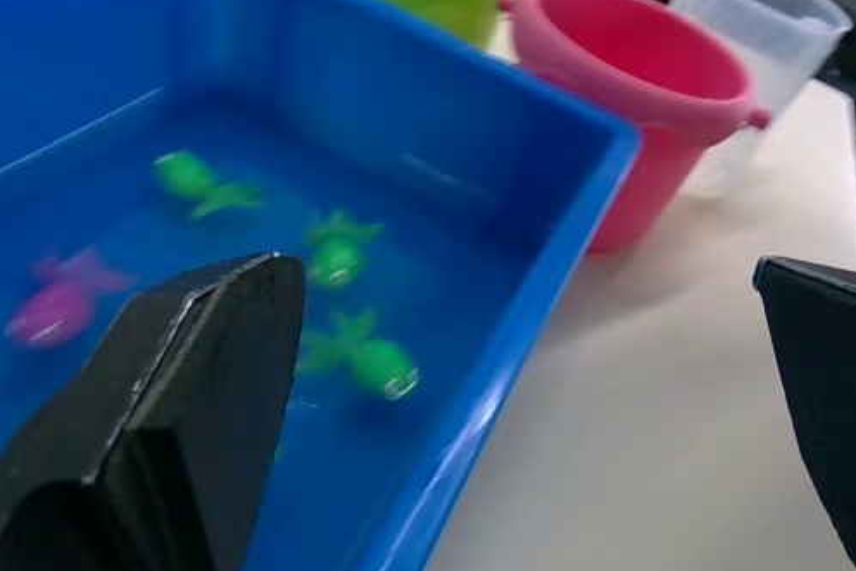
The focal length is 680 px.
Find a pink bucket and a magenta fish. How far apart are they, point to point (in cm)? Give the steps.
Pink bucket: pixel (661, 49), depth ≈ 34.3 cm
Magenta fish: pixel (59, 311), depth ≈ 18.6 cm
Offset in the image plane ≈ 24.4 cm
Depth offset = 34.3 - 18.6 = 15.7 cm
Total distance = √(offset in the image plane² + depth offset²) = √(24.4² + 15.7²) = 29.0 cm
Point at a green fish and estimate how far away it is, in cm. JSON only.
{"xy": [382, 368], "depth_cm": 20.1}
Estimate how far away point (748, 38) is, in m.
0.35
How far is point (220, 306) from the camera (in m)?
0.07
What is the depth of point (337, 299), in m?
0.22
